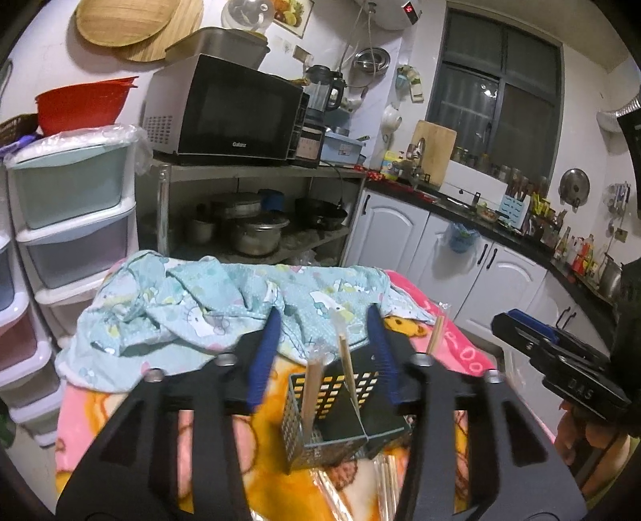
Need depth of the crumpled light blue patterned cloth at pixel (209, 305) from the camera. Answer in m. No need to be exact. 0.38
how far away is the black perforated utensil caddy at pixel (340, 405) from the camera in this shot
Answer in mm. 236
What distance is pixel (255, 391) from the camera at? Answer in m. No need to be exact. 0.07
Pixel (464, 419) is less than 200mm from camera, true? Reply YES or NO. NO
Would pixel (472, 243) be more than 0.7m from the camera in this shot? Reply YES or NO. YES
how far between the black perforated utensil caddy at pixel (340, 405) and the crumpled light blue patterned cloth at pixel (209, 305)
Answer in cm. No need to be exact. 27
